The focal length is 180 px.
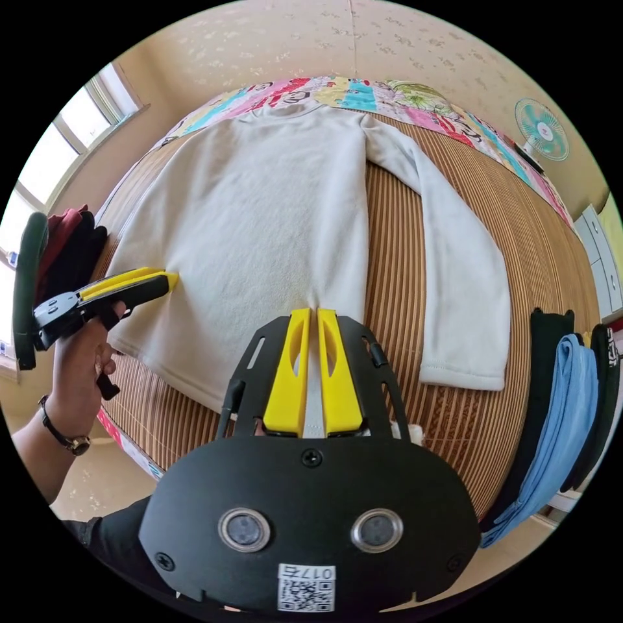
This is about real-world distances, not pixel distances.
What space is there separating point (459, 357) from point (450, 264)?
0.114 m

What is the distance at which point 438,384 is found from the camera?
0.152 meters

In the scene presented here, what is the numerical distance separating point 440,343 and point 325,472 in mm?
183

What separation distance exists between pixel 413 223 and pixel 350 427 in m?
0.254

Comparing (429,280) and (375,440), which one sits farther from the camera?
(429,280)

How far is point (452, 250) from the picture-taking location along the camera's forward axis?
0.184 meters

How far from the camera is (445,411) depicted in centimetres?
14.4

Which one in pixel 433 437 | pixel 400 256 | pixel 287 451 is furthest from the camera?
pixel 400 256

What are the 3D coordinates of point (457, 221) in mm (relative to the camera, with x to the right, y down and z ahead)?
(211, -134, 183)

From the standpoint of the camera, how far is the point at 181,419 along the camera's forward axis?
14.9 cm

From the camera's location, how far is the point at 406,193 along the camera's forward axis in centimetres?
21.6

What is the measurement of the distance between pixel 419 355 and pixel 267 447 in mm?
172

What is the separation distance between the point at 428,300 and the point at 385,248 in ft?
0.252

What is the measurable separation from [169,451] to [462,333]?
0.367m

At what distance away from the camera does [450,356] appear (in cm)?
15.7

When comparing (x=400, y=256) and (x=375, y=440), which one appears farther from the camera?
(x=400, y=256)

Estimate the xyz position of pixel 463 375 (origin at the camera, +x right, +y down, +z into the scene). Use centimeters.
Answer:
(16.7, 6.3, 14.8)

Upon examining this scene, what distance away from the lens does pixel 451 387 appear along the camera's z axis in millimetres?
150

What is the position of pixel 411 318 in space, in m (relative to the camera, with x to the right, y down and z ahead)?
(0.108, 0.002, 0.172)

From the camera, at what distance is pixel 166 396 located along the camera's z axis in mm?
155

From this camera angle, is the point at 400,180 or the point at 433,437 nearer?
the point at 433,437

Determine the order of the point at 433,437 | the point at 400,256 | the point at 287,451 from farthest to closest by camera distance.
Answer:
1. the point at 400,256
2. the point at 433,437
3. the point at 287,451

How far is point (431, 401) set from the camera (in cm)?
15.0
